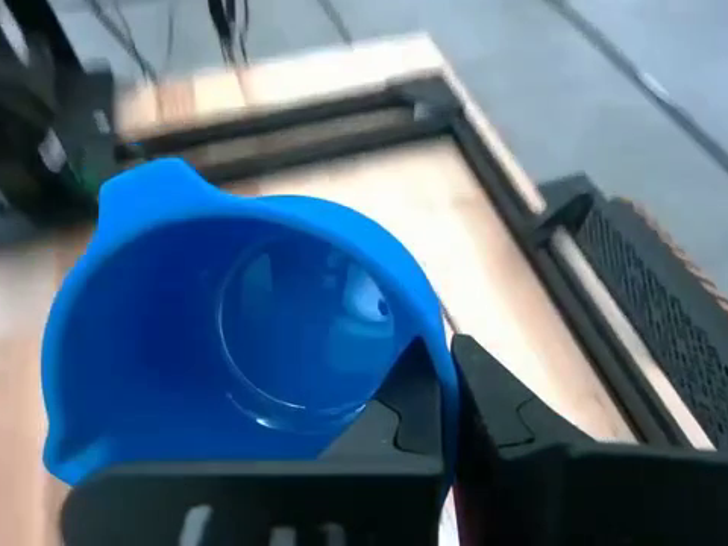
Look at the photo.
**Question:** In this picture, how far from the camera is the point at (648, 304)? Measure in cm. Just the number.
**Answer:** 34.7

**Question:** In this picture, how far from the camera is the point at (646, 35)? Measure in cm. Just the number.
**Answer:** 230.2

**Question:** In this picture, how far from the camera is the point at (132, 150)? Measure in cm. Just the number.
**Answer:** 44.9

